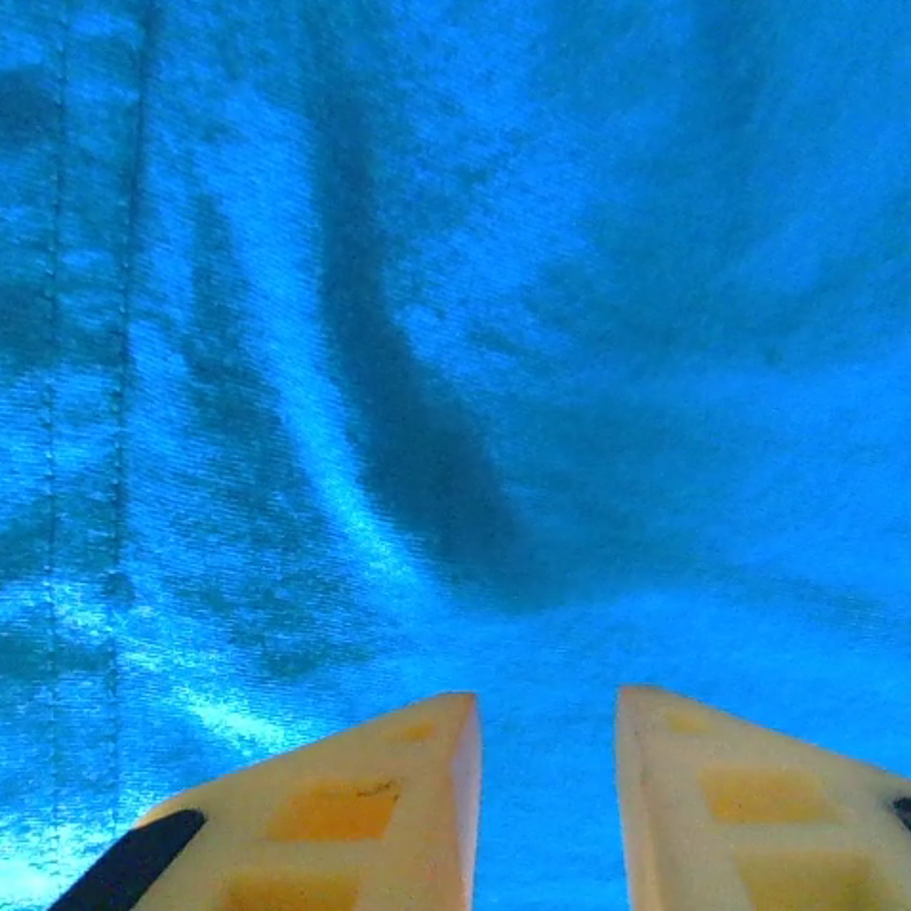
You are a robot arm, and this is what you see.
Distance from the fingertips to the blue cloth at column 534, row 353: 47 millimeters.
